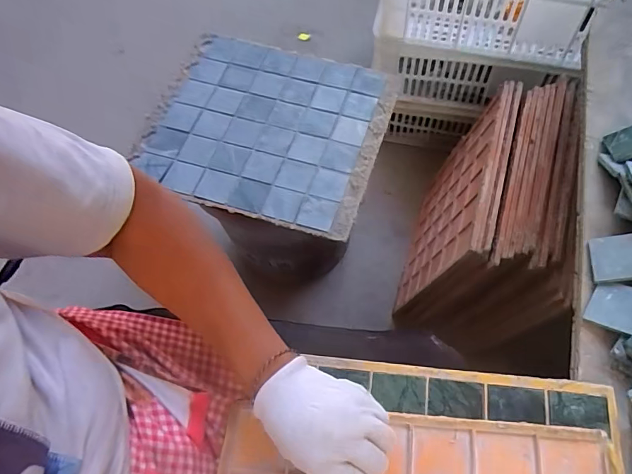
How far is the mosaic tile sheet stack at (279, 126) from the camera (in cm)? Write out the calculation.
Endpoints: (158, 107), (373, 166)
Real size ~ 34.1 cm
Size in the image = sqrt((373 - 158)**2 + (166 - 107)**2) = 223 px
Focal length ~ 420 px
Distance from the camera = focal length * real size / size in the image = 420 * 34.1 / 223 = 64.2 cm
